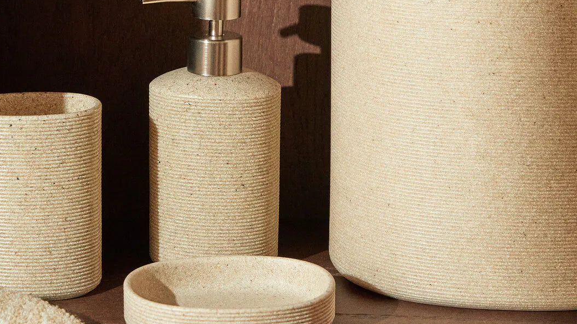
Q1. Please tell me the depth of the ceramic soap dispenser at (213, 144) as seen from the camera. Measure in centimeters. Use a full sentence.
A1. The distance from the camera to the ceramic soap dispenser at (213, 144) is 90 centimetres.

